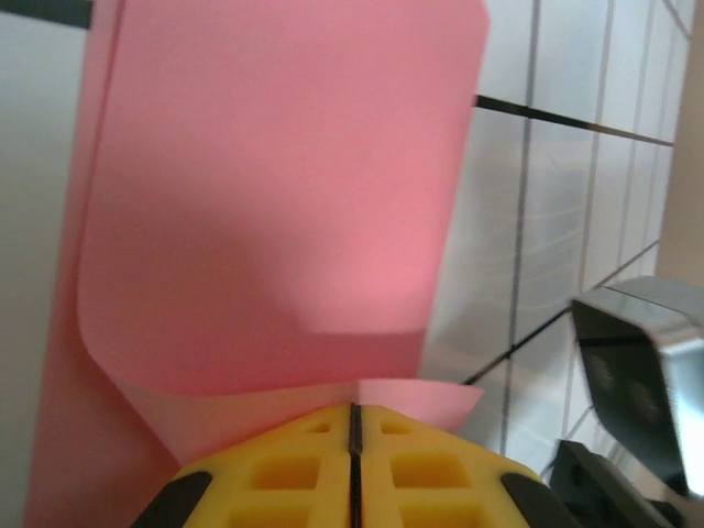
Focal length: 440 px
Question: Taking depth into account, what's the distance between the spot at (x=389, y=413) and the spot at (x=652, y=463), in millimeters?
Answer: approx. 74 mm

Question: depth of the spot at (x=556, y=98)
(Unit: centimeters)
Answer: approx. 18.8 cm

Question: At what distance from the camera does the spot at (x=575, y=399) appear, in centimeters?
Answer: approx. 29.3 cm

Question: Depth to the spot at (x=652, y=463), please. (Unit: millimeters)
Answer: approx. 107 mm

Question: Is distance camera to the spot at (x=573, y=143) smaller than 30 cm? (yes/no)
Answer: yes

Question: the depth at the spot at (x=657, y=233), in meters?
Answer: approx. 0.457 m

